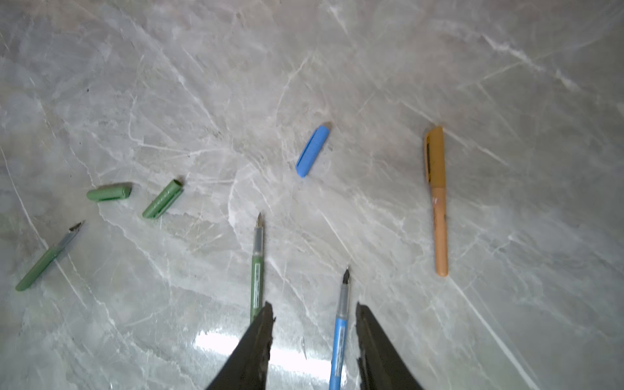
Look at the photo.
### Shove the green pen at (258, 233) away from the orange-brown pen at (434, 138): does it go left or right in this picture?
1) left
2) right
1

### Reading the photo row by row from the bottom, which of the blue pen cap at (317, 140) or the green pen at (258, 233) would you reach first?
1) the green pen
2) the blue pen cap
1

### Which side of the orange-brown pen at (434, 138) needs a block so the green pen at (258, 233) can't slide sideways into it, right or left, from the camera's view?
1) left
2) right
1

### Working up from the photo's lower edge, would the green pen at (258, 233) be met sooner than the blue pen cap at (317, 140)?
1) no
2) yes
2

